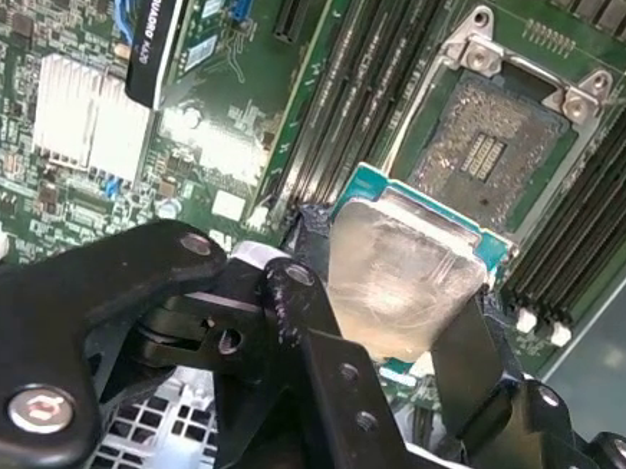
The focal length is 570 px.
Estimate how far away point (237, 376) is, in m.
0.108
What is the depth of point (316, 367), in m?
0.084
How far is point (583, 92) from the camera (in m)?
0.229
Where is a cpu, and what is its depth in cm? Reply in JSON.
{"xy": [399, 266], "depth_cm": 14.4}
